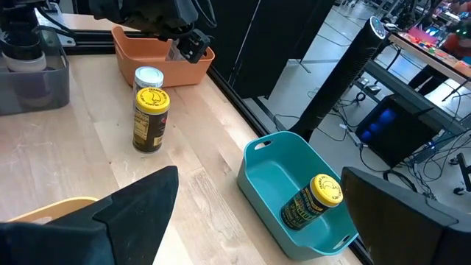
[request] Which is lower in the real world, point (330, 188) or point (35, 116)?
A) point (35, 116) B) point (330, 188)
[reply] A
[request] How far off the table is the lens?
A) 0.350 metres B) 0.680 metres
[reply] A
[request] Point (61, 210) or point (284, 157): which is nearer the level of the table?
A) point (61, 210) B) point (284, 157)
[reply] B
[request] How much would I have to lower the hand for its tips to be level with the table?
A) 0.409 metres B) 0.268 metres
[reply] B
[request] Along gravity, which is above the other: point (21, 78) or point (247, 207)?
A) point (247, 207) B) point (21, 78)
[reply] B
